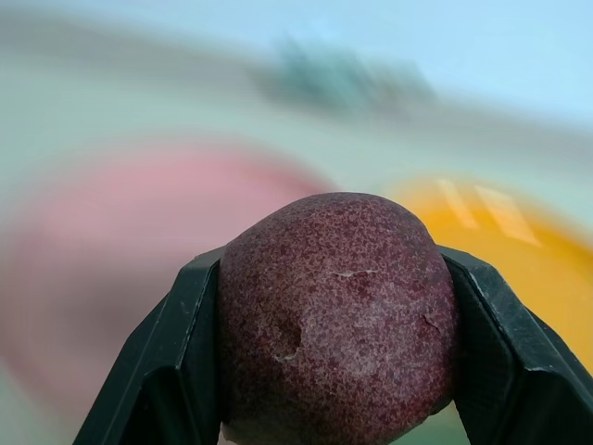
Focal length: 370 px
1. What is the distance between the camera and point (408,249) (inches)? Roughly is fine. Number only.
3
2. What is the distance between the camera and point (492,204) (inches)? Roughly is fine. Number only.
12
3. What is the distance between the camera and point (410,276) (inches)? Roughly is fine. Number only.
3
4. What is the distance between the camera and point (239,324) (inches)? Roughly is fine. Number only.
3
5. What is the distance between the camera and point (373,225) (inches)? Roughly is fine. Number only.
3
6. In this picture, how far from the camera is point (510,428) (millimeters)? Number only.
61
